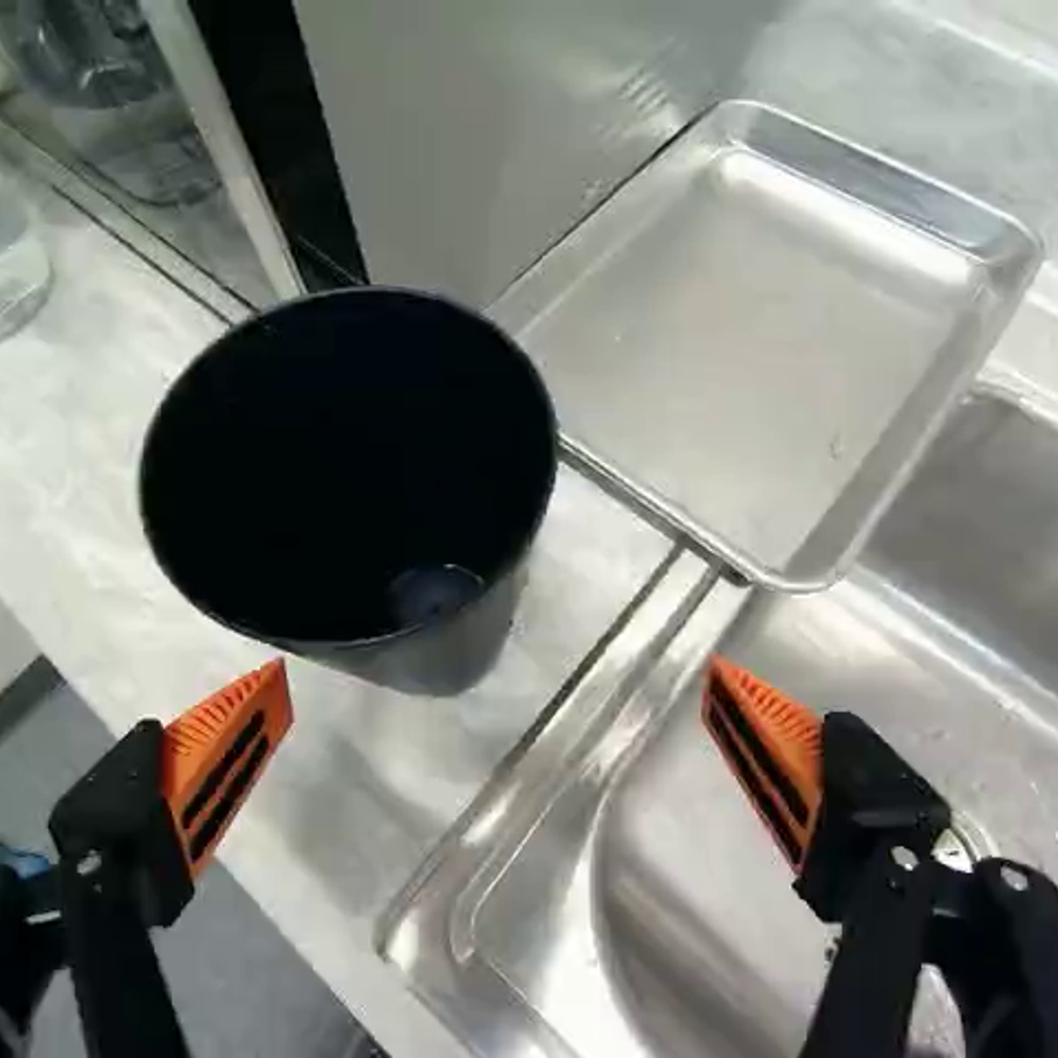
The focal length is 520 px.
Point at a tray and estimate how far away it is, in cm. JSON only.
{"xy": [759, 329], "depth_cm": 32.3}
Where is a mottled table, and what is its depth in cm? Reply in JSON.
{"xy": [349, 807], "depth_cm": 24.0}
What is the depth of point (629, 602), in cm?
26.8
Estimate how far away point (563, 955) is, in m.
0.219
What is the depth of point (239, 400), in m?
0.133
